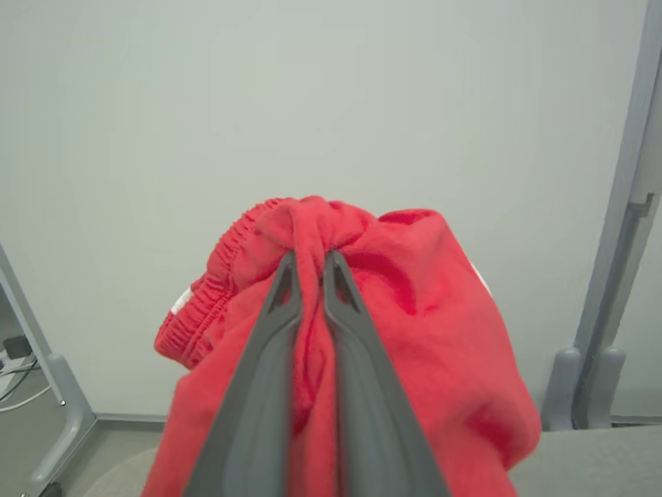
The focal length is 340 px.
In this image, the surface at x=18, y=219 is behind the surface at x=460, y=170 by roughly eight centimetres.
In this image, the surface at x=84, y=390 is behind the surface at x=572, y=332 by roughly fifteen centimetres.
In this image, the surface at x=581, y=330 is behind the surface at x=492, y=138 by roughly eleven centimetres.
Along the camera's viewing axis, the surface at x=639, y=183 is forty-five centimetres out.
